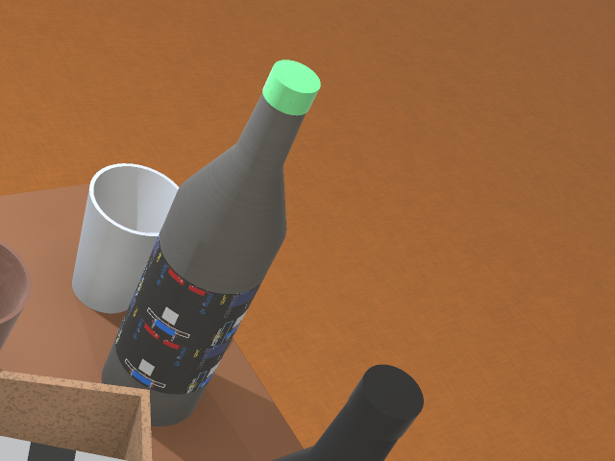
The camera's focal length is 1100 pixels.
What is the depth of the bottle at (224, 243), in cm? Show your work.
Actual size ≈ 7.3 cm
Edges: (167, 215), (269, 266)
Apparent size = √((269 - 167)² + (266 - 215)²) = 114 px
Depth = focal length · actual size / apparent size = 1100 · 7.3 / 114 = 70.4 cm
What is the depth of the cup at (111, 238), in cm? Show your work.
Actual size ≈ 11.8 cm
Edges: (84, 304), (142, 166)
Apparent size = √((142 - 84)² + (304 - 166)²) = 150 px
Depth = focal length · actual size / apparent size = 1100 · 11.8 / 150 = 86.5 cm
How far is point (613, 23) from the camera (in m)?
3.24
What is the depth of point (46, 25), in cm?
217.5
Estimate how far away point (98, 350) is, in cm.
83.1
